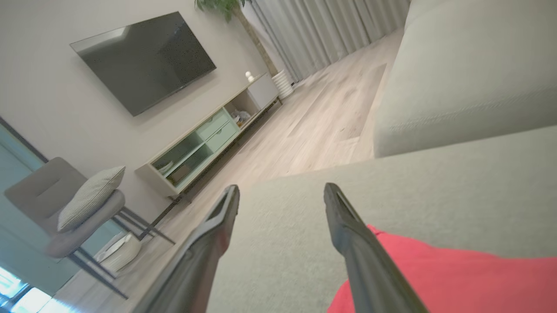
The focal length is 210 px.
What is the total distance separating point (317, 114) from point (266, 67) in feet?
6.38

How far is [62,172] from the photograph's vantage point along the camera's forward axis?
1.33 m

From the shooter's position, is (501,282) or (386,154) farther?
(386,154)

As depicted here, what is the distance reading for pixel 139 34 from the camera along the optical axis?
2.02 m

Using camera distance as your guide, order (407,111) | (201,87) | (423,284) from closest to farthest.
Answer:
(423,284), (407,111), (201,87)

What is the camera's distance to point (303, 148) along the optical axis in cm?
149.8

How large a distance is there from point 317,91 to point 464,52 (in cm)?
213.7

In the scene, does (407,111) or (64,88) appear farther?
(64,88)

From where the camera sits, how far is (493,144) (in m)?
0.25

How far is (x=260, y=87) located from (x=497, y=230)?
2.88m

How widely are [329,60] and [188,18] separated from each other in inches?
81.79

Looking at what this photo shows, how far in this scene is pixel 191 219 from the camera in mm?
1644

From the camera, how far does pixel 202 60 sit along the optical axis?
2.49m

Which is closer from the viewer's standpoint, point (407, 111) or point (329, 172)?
point (329, 172)

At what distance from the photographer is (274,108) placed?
3.15 m

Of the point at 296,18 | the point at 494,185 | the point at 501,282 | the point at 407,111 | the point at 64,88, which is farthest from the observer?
the point at 296,18

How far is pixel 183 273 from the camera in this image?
0.205ft

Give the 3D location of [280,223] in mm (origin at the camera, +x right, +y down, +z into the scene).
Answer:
(3, 82, 353)

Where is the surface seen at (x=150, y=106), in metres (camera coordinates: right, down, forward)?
(-1.218, -0.637, 2.013)

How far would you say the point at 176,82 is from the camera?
222.2 cm

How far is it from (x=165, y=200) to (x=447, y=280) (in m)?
2.30

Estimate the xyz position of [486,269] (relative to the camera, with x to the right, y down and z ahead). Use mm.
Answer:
(133, 61, 131)

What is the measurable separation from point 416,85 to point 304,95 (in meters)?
2.40
